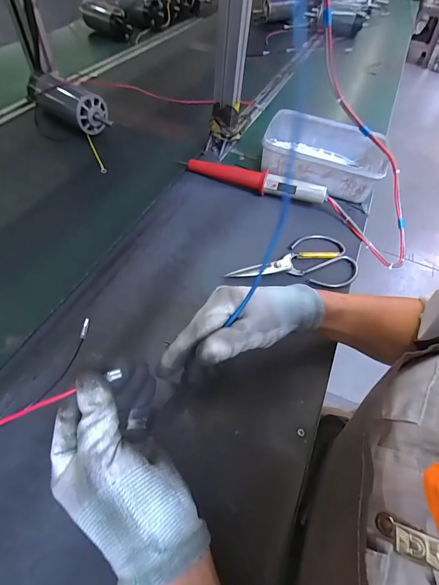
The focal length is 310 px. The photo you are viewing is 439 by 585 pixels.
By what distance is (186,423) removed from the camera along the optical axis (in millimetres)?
323

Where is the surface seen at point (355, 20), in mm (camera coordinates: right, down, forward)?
(540, -1081, 1218)

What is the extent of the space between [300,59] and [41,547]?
1313 millimetres

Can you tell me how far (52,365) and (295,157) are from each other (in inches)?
19.47

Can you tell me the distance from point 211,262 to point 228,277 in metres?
0.041

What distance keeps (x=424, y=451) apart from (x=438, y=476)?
41 mm

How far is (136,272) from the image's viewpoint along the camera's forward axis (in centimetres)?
43.3

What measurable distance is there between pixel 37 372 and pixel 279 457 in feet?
0.921

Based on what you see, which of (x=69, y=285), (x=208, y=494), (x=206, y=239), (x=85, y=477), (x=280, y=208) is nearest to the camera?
(x=85, y=477)

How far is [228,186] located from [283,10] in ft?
4.214

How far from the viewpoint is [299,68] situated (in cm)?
97.1

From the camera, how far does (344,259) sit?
1.581ft

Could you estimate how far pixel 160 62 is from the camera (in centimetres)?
102.6

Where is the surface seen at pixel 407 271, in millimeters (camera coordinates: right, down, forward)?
(926, -102, 1507)

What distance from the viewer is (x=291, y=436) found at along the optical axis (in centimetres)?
33.2

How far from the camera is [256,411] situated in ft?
1.114

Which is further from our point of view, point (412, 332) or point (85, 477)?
point (412, 332)

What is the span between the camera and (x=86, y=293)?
1.325 ft

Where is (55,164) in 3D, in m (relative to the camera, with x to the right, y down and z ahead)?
(-0.323, -0.253, 0.606)

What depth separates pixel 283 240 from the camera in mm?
495

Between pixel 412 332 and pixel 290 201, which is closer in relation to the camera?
pixel 412 332

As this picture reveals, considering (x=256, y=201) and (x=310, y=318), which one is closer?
(x=310, y=318)

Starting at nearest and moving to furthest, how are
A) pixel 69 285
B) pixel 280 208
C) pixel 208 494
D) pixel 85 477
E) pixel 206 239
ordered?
pixel 85 477 < pixel 208 494 < pixel 69 285 < pixel 206 239 < pixel 280 208
